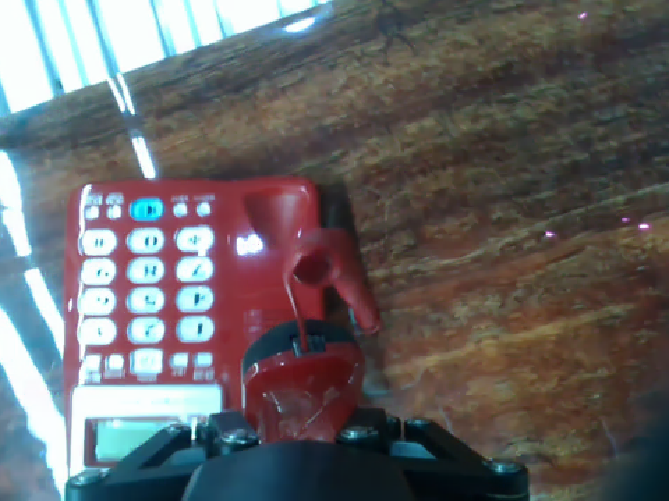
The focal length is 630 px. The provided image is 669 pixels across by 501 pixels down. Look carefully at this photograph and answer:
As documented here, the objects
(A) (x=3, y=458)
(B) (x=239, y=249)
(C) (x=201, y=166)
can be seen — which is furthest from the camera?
(A) (x=3, y=458)

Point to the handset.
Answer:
(307, 376)

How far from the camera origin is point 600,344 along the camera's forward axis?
41.7cm

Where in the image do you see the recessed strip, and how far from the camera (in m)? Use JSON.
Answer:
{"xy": [275, 210], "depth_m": 0.388}

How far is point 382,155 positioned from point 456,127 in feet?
0.162

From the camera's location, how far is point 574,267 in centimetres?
41.2

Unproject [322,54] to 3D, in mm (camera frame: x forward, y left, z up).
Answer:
(401, 8, 125)

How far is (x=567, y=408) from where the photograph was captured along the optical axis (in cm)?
42.3

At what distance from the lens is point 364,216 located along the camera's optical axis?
41.3cm

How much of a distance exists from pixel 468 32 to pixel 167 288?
0.806ft

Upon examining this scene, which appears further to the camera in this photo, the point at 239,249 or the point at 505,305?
the point at 505,305

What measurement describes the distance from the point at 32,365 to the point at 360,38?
1.029ft

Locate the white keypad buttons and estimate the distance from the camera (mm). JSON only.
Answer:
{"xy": [147, 298], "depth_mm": 382}

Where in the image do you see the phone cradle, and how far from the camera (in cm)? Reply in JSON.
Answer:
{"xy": [116, 306], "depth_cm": 38.5}

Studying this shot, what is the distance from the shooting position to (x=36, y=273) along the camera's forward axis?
0.424m

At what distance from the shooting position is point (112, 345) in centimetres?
38.3

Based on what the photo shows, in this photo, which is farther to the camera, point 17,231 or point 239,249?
point 17,231

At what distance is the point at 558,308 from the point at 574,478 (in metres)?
0.116

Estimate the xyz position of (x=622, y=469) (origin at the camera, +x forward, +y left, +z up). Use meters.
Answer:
(0.427, -0.189, -0.145)

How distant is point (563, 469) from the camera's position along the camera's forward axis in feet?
1.405

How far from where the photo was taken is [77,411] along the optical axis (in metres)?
0.379

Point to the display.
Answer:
[142, 434]
